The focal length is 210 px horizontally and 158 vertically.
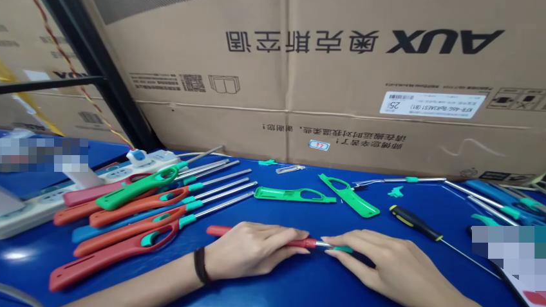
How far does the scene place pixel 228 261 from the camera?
22.7 centimetres

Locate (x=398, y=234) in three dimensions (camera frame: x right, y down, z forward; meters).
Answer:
(0.190, 0.162, 0.288)

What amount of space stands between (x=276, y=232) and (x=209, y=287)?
107 millimetres

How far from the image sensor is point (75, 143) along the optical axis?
560 mm

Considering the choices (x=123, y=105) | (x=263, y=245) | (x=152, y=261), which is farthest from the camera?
(x=123, y=105)

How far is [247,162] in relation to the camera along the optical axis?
0.511m

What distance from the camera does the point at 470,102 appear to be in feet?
0.970

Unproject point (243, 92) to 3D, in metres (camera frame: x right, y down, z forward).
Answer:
(-0.053, -0.154, 0.408)

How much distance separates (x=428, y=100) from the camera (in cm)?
31.2

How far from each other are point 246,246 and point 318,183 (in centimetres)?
23.2

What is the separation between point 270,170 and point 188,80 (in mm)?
289

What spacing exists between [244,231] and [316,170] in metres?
0.269

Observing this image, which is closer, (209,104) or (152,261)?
(152,261)

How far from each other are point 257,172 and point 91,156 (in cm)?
41.7

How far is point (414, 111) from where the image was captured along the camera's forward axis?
0.328 metres

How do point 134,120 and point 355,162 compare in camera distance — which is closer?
point 355,162

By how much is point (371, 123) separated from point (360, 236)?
0.860 feet

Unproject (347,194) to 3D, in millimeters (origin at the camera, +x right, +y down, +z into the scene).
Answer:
(145, 106, 378)

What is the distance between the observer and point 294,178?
43.3 cm

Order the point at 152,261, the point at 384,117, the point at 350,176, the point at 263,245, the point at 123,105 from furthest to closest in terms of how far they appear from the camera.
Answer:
the point at 123,105, the point at 350,176, the point at 384,117, the point at 152,261, the point at 263,245

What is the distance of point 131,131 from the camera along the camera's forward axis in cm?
55.3

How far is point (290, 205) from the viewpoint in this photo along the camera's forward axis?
0.361m

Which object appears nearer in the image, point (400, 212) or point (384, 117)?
point (400, 212)
